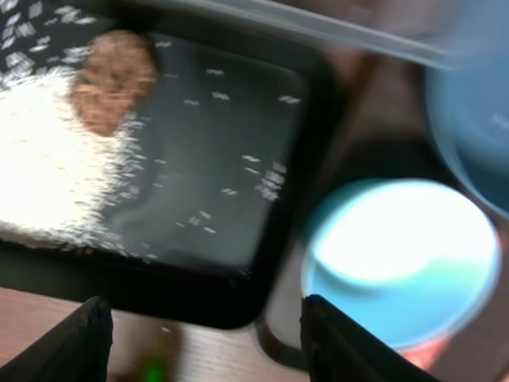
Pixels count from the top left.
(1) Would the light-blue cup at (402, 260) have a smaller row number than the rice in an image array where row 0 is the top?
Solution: No
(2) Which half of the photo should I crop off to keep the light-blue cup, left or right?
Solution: Left
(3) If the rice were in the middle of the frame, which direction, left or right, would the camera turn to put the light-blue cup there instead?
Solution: Right
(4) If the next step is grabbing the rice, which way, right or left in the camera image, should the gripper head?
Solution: Left
